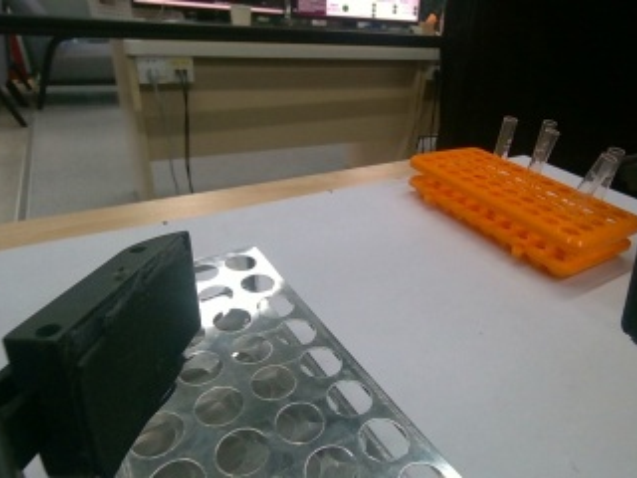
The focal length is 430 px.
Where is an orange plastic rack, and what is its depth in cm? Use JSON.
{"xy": [558, 228], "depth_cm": 40.3}
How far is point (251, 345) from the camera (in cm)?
20.4
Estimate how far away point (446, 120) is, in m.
1.612
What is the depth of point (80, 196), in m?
1.953
